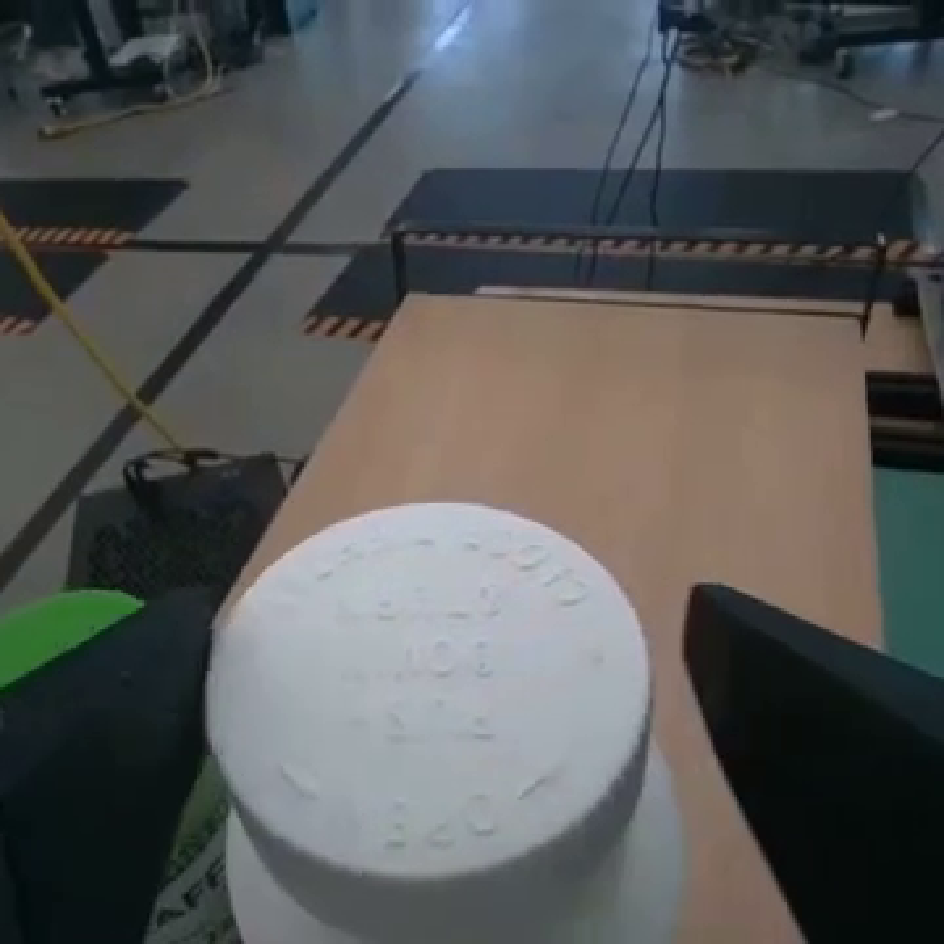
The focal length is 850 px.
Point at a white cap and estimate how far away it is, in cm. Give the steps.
Location: (433, 672)
Opposite edges: (208, 723), (649, 723)
Span in the image = 649 - 208 = 441 px
True span ≈ 4.4 cm
Distance = focal length · true span / span in the image = 850 · 4.4 / 441 = 8.5 cm
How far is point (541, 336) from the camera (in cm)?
36.4
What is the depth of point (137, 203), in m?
3.276
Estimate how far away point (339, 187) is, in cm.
306.3
